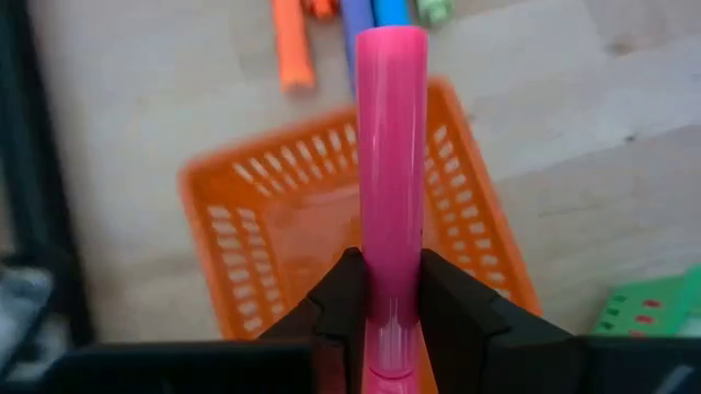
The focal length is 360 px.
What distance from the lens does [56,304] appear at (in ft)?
0.583

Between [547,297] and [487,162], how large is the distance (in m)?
0.077

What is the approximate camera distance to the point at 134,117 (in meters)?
0.206

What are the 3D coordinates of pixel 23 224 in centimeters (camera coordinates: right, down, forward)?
(-17.2, 1.3, 18.3)

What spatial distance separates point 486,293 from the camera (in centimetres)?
7.5

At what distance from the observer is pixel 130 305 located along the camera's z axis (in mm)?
195

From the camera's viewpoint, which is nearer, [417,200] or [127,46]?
[417,200]

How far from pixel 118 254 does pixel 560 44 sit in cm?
27.6

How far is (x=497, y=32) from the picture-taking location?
201mm

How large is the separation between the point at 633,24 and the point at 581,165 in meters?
0.088

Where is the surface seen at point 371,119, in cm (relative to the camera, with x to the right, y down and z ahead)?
(0.4, -1.9, 8.5)

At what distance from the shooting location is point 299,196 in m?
0.190

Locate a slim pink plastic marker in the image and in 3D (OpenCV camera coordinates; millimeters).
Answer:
(391, 164), at (9, -9, 85)

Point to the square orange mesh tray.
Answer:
(275, 231)

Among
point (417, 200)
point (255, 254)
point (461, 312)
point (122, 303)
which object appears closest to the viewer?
point (461, 312)

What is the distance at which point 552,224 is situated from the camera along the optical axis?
0.188m

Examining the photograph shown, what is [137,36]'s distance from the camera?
0.211 meters

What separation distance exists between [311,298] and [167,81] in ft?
0.623

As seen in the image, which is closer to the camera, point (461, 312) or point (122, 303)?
point (461, 312)
